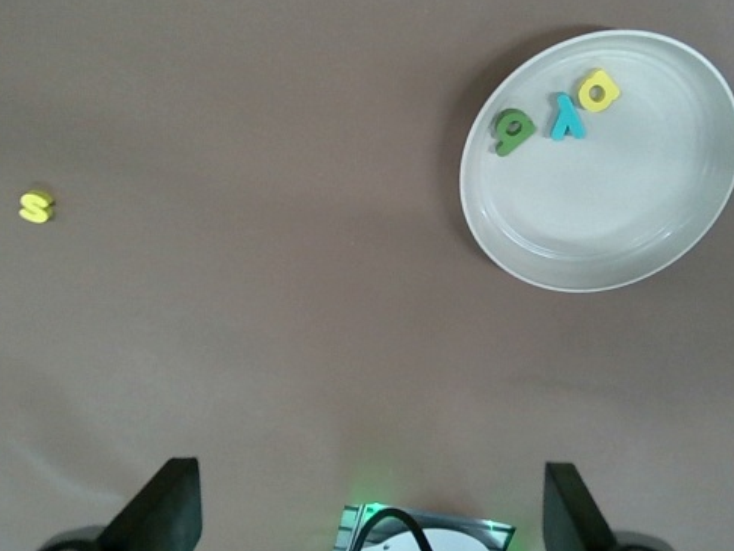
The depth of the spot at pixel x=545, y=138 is 41 centimetres.
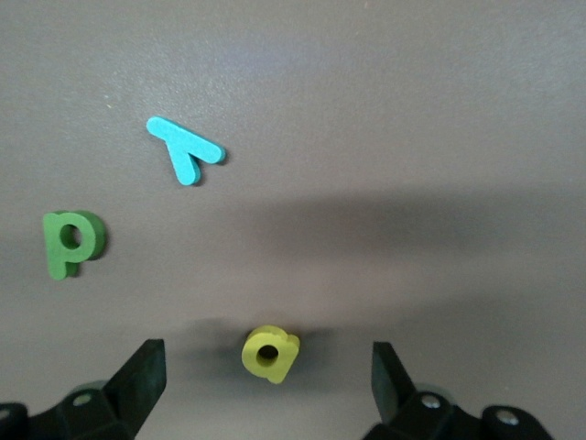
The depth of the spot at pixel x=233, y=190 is 17 centimetres.
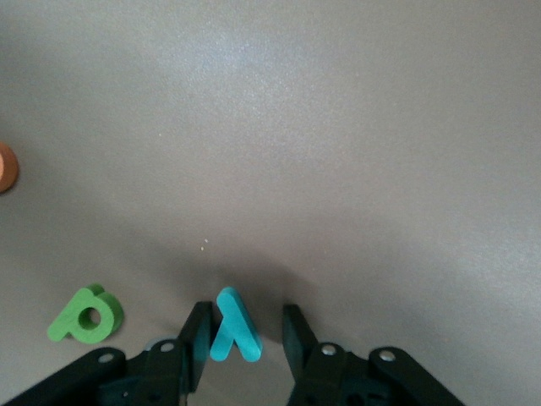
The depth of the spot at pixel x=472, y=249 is 15 centimetres.
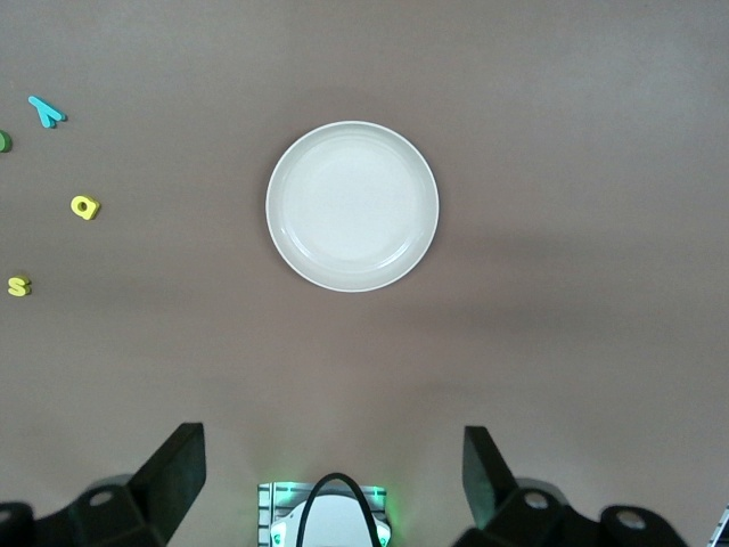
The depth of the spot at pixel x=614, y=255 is 56 centimetres.
